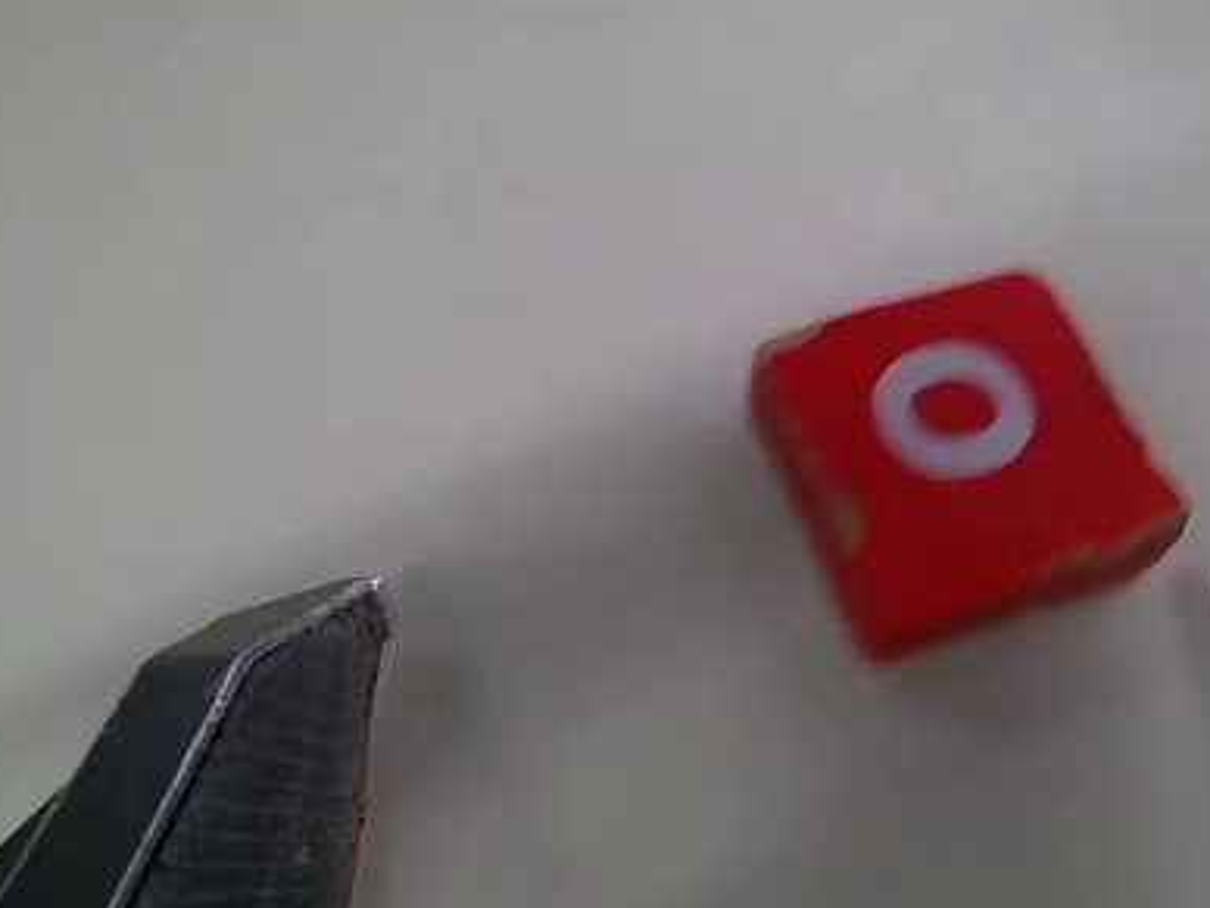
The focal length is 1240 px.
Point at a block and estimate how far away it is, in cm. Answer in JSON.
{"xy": [968, 472], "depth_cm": 11.0}
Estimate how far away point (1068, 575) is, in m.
0.109
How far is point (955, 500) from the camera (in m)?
0.108
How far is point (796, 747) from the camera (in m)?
0.108
